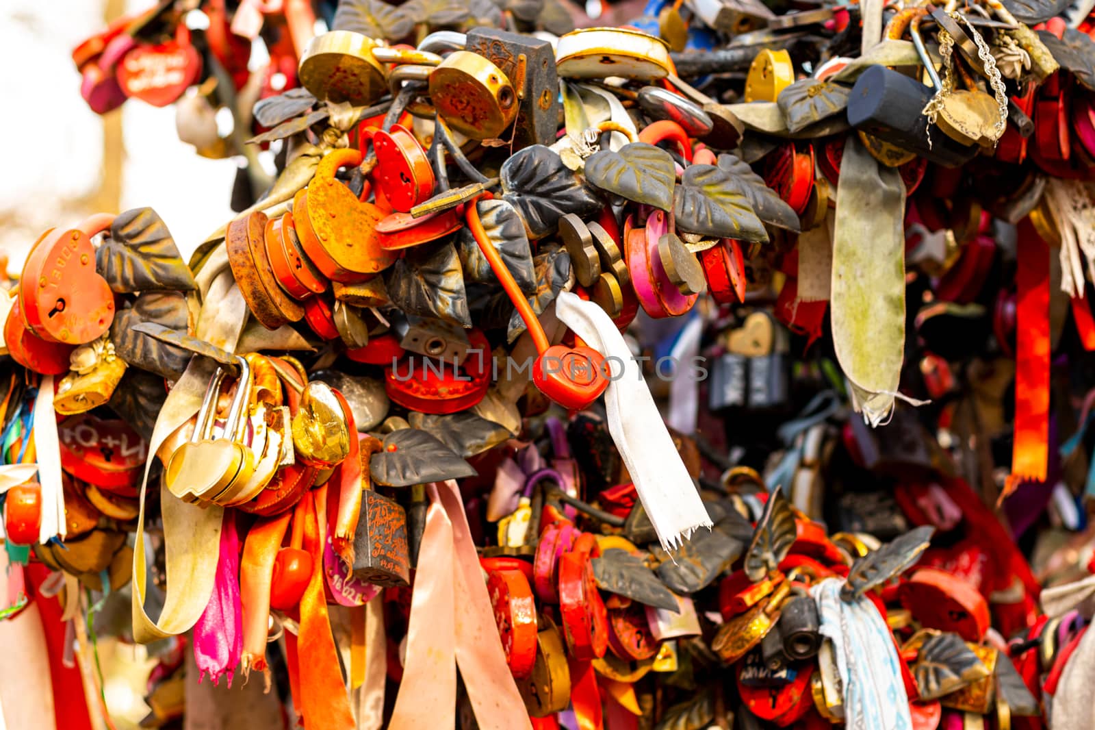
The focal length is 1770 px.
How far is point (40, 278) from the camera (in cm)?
105.4
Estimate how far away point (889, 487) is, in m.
1.62
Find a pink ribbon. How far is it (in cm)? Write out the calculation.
Position in the image: (454, 631)
Opposite edges: (441, 483), (454, 726)
Apparent size = √((454 − 441)² + (726 − 483)²) = 243 px
Actual size ≈ 15.5 cm
Depth = focal length × actual size ÷ apparent size = 1770 × 15.5 ÷ 243 = 112.9 cm
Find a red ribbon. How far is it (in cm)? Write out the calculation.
Position in the image: (1031, 361)
Opposite edges: (1028, 218), (1028, 479)
Apparent size = 479 − 218 = 261 px
Actual size ≈ 20.3 cm
Depth = focal length × actual size ÷ apparent size = 1770 × 20.3 ÷ 261 = 137.7 cm
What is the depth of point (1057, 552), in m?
1.71
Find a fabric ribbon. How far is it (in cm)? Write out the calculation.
Position in the image: (178, 514)
Opposite edges: (162, 636), (224, 268)
Apparent size = √((224 − 162)² + (636 − 268)²) = 373 px
Actual size ≈ 22.6 cm
Depth = focal length × actual size ÷ apparent size = 1770 × 22.6 ÷ 373 = 107.2 cm
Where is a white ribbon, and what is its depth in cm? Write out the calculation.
Position in the image: (638, 428)
Opposite edges: (575, 294), (687, 537)
Apparent size = √((687 − 575)² + (537 − 294)²) = 268 px
Actual size ≈ 15.8 cm
Depth = focal length × actual size ÷ apparent size = 1770 × 15.8 ÷ 268 = 104.4 cm
